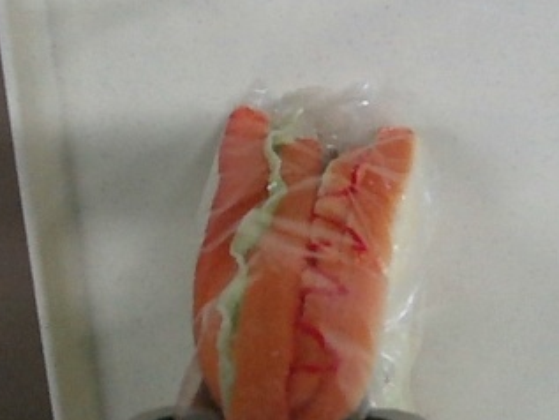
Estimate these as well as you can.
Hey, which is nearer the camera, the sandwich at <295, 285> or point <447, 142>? Going with the sandwich at <295, 285>.
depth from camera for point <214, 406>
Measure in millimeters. Roughly 129 mm from the viewpoint.
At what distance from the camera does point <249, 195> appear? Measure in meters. 0.160 m or so.
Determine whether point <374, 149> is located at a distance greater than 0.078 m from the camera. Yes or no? yes
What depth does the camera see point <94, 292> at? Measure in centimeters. Depth: 22.1 cm.
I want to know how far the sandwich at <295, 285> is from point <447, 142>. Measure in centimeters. About 9.5 cm apart.
